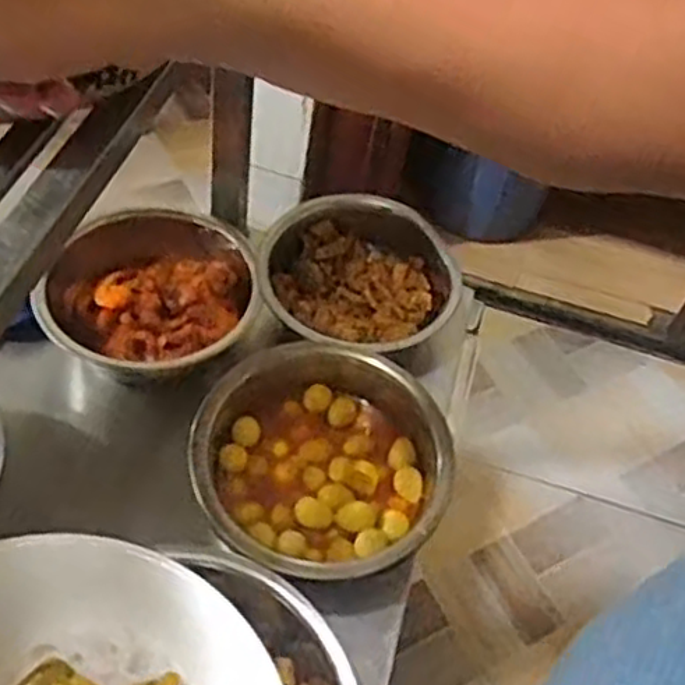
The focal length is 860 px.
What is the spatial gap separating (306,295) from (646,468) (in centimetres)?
102.3

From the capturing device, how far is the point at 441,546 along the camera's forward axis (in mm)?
1448

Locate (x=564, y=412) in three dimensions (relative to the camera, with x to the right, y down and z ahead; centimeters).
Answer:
(42.4, 12.9, 165.4)

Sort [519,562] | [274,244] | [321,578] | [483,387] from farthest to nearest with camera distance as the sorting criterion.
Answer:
[483,387]
[519,562]
[274,244]
[321,578]

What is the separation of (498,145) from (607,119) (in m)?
0.043

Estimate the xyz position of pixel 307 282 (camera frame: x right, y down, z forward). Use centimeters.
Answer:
(-3.2, -5.8, 81.3)

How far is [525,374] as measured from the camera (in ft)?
5.561

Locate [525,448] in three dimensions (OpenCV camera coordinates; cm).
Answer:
(33.3, 18.9, 158.5)

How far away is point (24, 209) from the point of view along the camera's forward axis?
451 mm

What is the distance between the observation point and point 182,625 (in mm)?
383

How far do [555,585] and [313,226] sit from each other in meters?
0.890

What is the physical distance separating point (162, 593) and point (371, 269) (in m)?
0.483

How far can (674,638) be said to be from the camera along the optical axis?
13.82 inches

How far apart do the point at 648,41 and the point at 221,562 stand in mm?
430

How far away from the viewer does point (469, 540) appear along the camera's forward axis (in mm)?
1470

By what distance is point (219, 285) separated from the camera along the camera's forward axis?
30.96 inches

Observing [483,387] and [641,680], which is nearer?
[641,680]

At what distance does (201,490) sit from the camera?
0.624 meters

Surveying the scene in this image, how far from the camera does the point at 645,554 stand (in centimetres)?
149.4

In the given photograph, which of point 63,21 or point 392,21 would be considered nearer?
point 63,21

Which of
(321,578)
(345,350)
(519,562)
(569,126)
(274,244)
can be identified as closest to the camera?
(569,126)

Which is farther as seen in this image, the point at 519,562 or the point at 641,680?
the point at 519,562

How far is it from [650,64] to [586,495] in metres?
1.328
